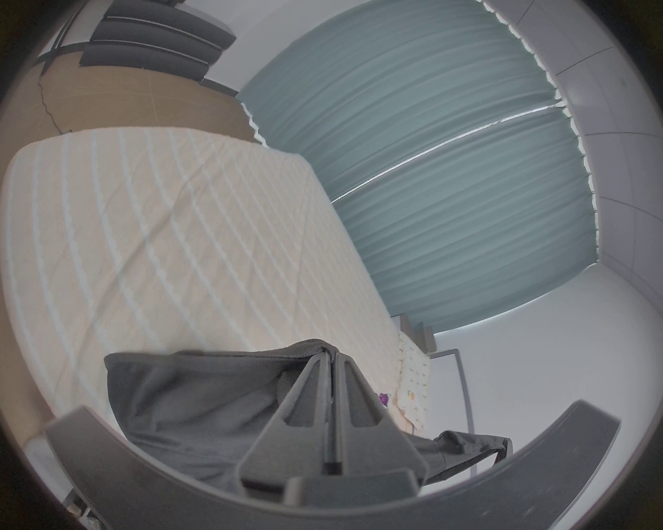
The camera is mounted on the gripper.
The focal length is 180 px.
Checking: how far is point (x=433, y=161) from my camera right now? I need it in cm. 115.8 cm
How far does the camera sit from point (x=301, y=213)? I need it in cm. 81.6 cm
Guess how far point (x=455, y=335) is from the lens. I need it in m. 1.529 m
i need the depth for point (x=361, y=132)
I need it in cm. 125.1 cm
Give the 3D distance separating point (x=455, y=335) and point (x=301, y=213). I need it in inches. 72.6 in
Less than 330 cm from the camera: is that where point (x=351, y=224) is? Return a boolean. true
